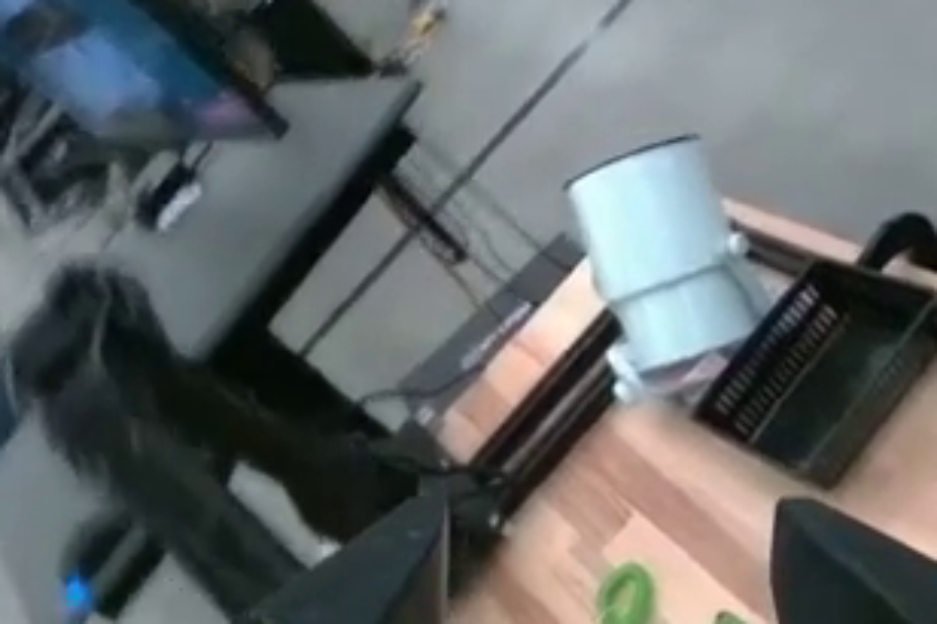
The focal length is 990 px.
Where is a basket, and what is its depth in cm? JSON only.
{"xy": [804, 394], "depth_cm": 71.7}
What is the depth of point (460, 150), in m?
3.273
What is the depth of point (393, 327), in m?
2.825
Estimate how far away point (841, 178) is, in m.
2.077
